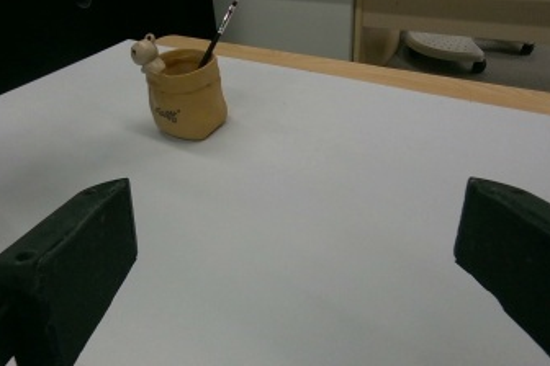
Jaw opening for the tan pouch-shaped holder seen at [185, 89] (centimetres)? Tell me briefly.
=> The real width of the tan pouch-shaped holder seen at [185, 89] is roughly 7.8 cm.
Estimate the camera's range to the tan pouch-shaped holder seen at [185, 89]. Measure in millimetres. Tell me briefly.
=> Along the camera's viewing axis, the tan pouch-shaped holder seen at [185, 89] is 348 mm out.
